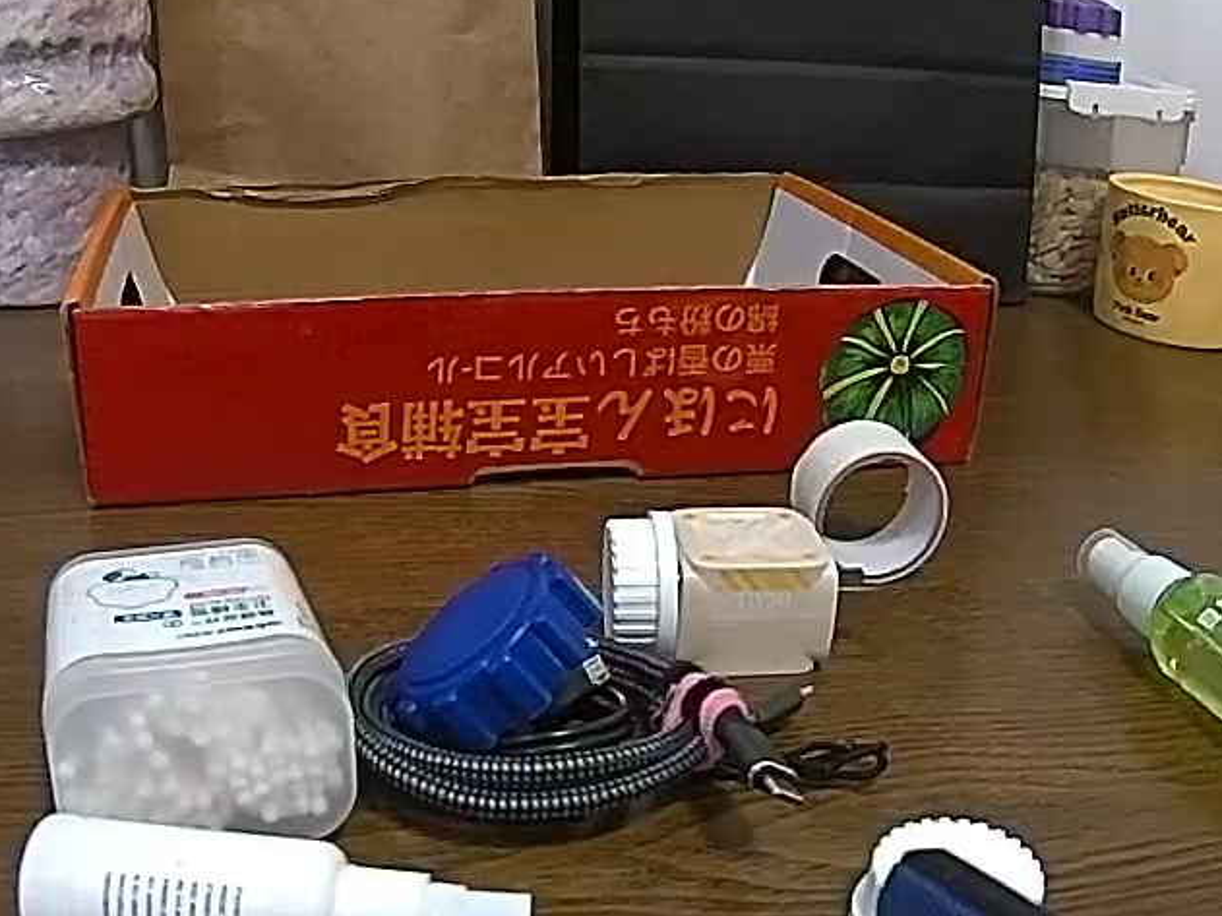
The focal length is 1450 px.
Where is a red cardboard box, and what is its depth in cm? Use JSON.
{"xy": [454, 328], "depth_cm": 47.5}
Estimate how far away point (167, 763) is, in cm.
29.8
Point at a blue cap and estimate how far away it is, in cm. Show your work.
Location: (508, 643)
Edge pixels: (409, 724), (588, 589)
Apparent size = sqrt((588 - 409)^2 + (724 - 589)^2) = 224 px
Actual size: about 5.2 cm
Depth = focal length * actual size / apparent size = 1450 * 5.2 / 224 = 33.7 cm
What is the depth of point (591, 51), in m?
0.703
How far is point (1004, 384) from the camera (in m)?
0.614
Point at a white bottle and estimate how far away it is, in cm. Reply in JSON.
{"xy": [229, 905], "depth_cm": 25.7}
